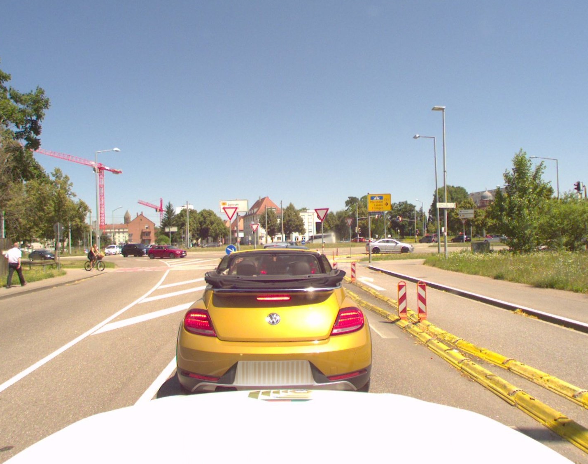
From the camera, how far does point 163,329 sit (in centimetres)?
695

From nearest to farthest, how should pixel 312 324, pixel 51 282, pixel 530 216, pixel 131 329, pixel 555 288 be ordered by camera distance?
pixel 312 324, pixel 131 329, pixel 555 288, pixel 51 282, pixel 530 216

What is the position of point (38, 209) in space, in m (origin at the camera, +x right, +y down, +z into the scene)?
(-23.27, -1.98, 35.12)

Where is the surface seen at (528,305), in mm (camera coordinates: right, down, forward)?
(4850, 1505, 8533)

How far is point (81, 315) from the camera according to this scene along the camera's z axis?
29.2 ft

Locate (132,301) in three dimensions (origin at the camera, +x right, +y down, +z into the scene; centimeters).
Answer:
(-451, 191, 1084)

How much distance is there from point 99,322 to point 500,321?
776 cm

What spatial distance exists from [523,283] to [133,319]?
35.0 ft

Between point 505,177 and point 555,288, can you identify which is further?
point 505,177

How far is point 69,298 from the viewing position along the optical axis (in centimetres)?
1224

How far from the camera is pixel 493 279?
42.8ft

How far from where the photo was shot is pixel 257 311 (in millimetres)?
3480

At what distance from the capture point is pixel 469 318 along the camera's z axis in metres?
7.80

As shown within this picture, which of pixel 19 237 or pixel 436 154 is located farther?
pixel 19 237

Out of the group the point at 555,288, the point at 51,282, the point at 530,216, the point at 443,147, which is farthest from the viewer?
the point at 530,216

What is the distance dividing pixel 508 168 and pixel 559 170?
28.0 meters

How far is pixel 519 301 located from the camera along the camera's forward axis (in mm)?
9001

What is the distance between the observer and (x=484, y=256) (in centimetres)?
2013

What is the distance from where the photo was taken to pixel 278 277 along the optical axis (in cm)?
382

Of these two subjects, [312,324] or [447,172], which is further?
[447,172]

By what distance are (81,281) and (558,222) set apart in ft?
84.2

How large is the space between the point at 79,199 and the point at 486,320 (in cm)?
3588

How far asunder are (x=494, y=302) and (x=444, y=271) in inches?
289
